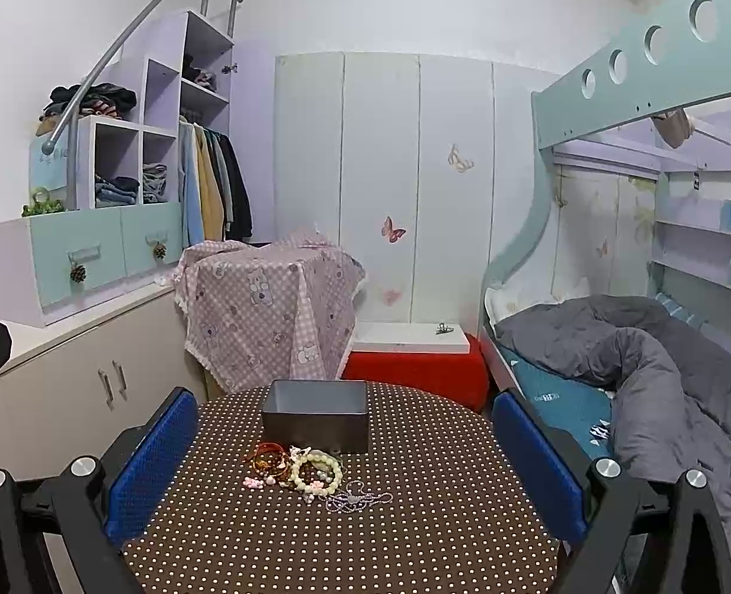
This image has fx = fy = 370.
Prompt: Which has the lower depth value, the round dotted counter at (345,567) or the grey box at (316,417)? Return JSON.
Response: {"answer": "round dotted counter"}

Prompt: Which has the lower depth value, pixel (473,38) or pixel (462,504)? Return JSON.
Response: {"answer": "pixel (462,504)"}

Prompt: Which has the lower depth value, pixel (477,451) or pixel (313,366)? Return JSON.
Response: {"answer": "pixel (477,451)"}

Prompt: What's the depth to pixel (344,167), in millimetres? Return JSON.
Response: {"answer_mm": 1769}

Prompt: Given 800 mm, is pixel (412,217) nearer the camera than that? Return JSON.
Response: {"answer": false}

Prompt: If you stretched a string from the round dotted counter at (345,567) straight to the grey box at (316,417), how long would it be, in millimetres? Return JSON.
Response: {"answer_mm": 202}

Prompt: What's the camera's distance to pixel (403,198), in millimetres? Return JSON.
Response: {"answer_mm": 1788}

